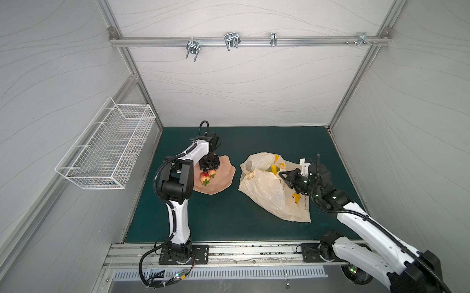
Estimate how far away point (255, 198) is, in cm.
81.3
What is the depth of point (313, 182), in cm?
61.3
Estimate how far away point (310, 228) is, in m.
0.831
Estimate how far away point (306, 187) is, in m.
0.666
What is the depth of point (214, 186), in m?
0.946
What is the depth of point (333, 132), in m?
1.289
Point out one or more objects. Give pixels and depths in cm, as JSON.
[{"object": "banana print plastic bag", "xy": [261, 179], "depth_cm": 76.4}, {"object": "aluminium base rail", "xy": [283, 255], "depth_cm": 76.6}]
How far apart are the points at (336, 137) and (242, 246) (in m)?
0.958
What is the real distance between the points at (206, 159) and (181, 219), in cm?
30.2
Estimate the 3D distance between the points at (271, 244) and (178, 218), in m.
0.438
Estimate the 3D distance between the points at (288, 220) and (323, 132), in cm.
71.6
